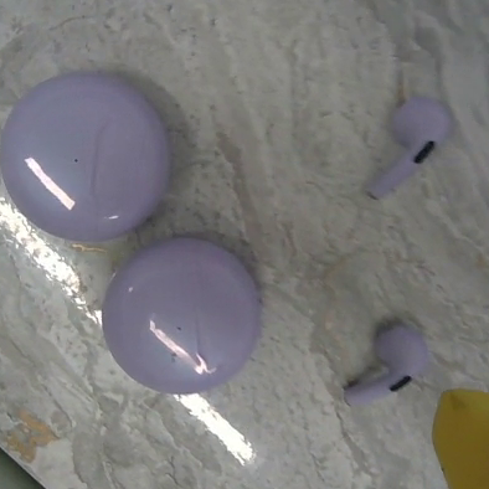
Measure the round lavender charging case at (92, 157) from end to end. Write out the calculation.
True size: about 4.8 cm
Opposite edges: (0, 157), (169, 157)
Apparent size = 169 - 0 = 169 px
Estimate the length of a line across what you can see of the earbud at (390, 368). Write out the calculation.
True size: about 2.8 cm
Opposite edges: (371, 401), (415, 329)
Apparent size = sqrt((415 - 371)^2 + (401 - 329)^2) = 84 px
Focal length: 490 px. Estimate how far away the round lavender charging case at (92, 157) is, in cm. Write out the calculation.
Distance from the camera = focal length * true size / apparent size = 490 * 4.8 / 169 = 13.9 cm
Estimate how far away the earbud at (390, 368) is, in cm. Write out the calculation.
Distance from the camera = focal length * true size / apparent size = 490 * 2.8 / 84 = 16.3 cm
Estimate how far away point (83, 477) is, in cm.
17.5
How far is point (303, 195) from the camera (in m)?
0.157
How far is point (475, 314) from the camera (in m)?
0.164
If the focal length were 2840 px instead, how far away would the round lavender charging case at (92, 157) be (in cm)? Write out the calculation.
Distance from the camera = focal length * true size / apparent size = 2840 * 4.8 / 169 = 80.7 cm
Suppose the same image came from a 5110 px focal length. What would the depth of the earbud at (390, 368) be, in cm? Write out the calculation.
Distance from the camera = focal length * true size / apparent size = 5110 * 2.8 / 84 = 170.3 cm
